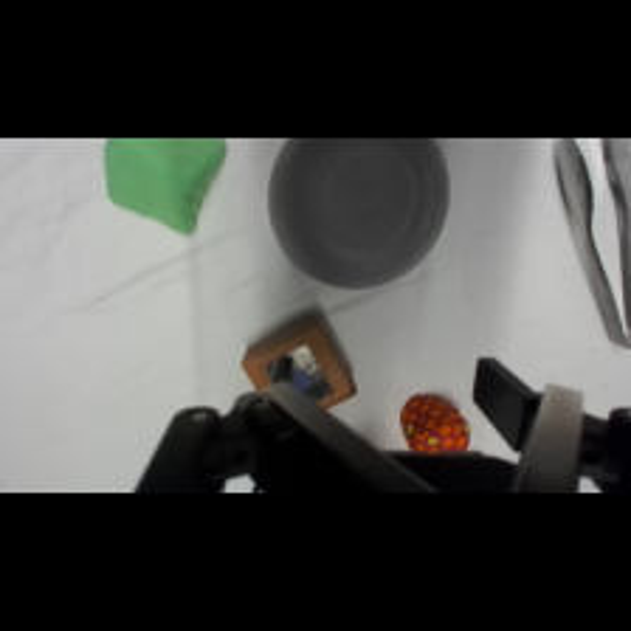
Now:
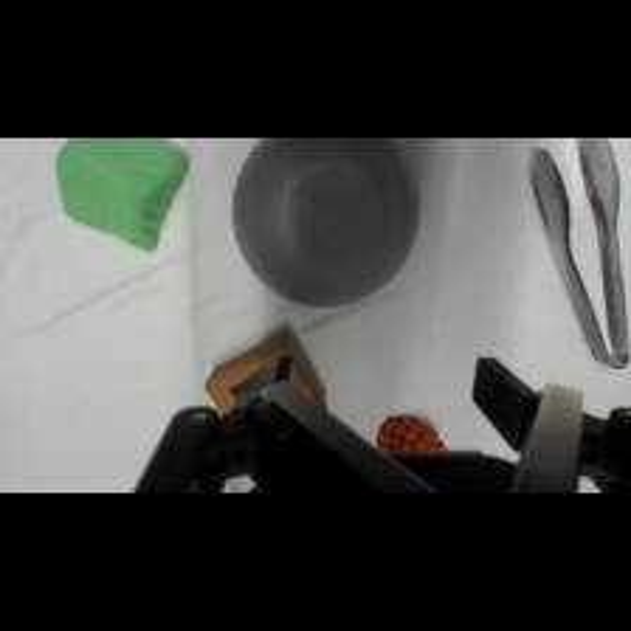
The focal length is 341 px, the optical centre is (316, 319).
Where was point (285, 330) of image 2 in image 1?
[316, 312]
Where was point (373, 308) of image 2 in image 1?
[400, 290]
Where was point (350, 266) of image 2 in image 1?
[384, 248]
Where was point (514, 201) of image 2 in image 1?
[537, 187]
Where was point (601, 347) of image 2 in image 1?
[618, 329]
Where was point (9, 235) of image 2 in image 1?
[55, 218]
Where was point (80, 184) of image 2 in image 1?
[128, 169]
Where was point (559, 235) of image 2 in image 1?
[580, 220]
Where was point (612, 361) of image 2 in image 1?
[628, 342]
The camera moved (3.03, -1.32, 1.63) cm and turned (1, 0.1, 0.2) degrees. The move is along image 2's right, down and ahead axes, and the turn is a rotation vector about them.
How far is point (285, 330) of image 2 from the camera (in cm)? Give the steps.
In image 1: (316, 312)
Lens distortion: small
With the camera's turn undone = (316, 312) rotated by (-1, -0.1, -0.2) degrees = (315, 318)
Shift in x = 315 - 285 = 30 px
Pixels from centre = 315 - 316 = -1 px
Depth = (focal length * move right - pixels from centre * move ahead) / shift = (341 * 3.03 - (-1) * 1.63) / 30 = (1033.23 - (-1.63)) / 30 = 1034.86 / 30 = 34.5 cm
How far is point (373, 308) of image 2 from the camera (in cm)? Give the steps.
In image 1: (400, 290)
Lens distortion: small
With the camera's turn undone = (400, 290) rotated by (-1, -0.1, -0.2) degrees = (399, 296)
Shift in x = 399 - 373 = 26 px
Pixels from centre = 399 - 316 = 83 px
Depth = (focal length * move right - pixels from centre * move ahead) / shift = (341 * 3.03 - 83 * 1.63) / 26 = (1033.23 - 135.29) / 26 = 897.94 / 26 = 34.5 cm
